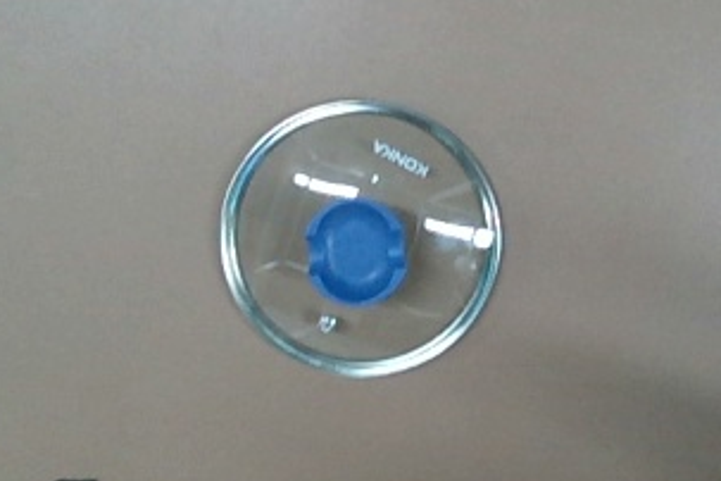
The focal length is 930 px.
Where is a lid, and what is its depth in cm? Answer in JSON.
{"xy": [365, 239], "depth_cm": 52.1}
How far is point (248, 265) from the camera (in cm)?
57.8
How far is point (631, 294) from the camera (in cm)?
58.4
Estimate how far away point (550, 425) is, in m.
0.59
